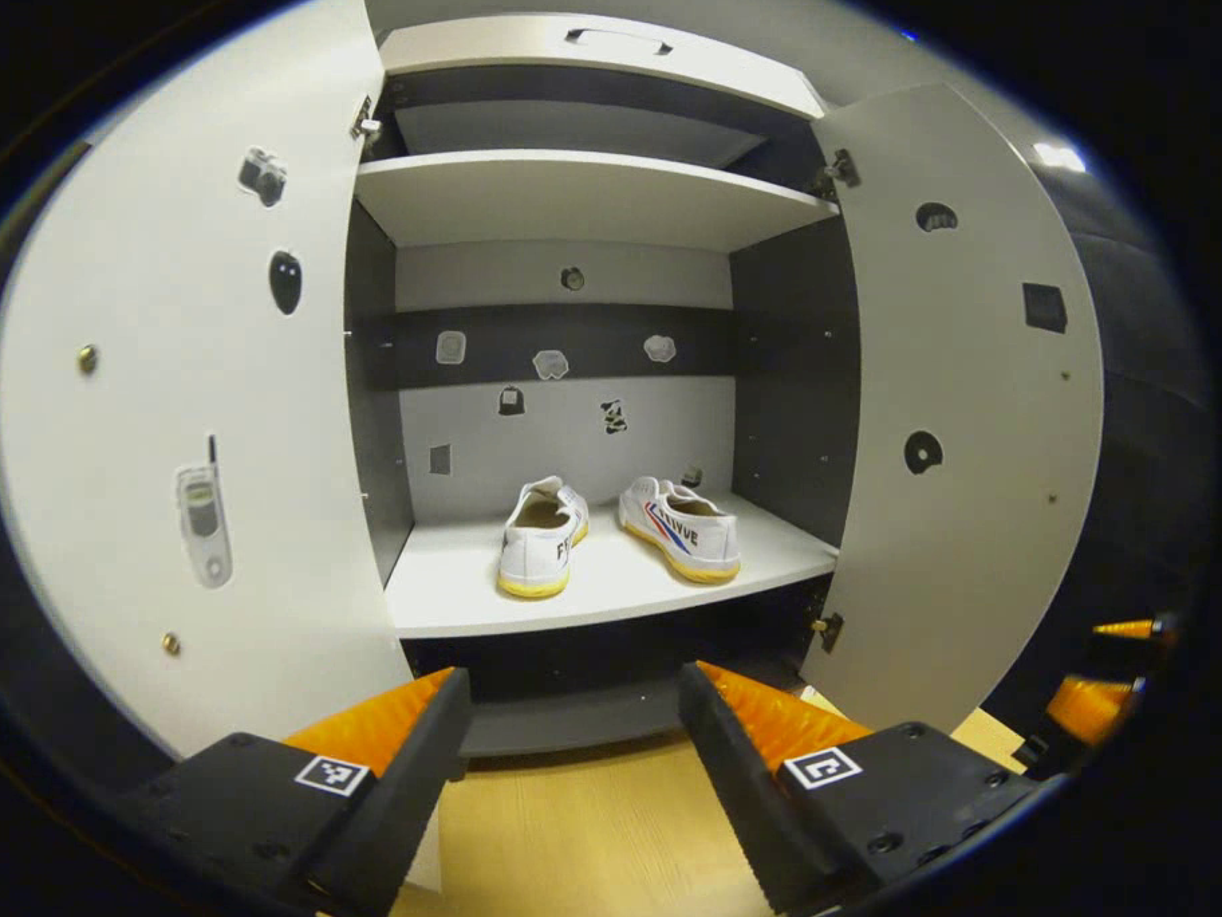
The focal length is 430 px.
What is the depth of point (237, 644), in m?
0.113
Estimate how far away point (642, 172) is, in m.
0.286
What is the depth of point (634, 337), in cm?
55.7
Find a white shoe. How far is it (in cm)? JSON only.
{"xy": [528, 544], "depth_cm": 37.4}
